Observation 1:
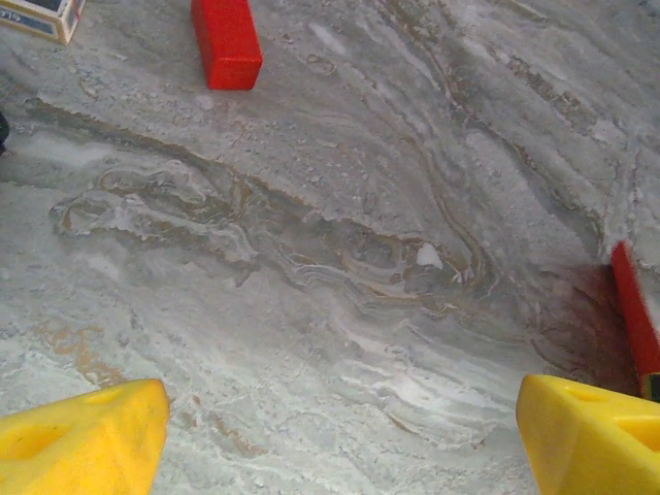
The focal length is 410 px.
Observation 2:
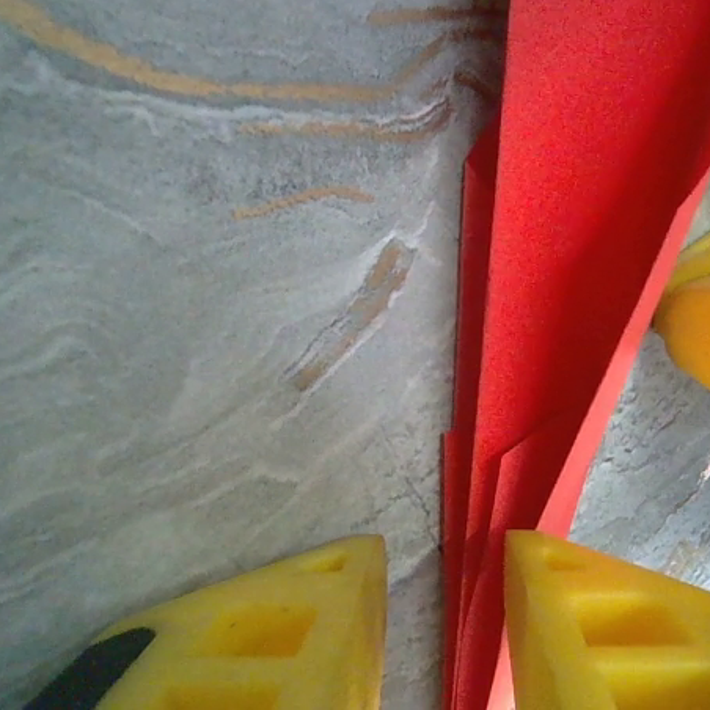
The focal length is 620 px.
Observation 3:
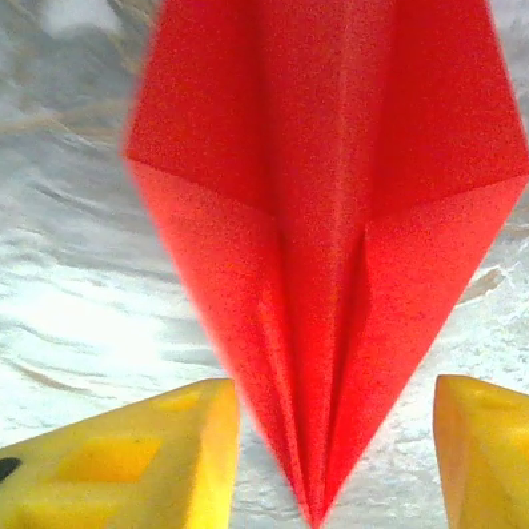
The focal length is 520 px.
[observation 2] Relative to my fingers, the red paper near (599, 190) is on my right.
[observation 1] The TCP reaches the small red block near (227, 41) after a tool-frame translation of 6.7 centimeters left, 7.9 centimeters up and 19.5 centimeters forward.
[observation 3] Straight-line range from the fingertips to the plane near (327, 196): 5.4 centimeters.
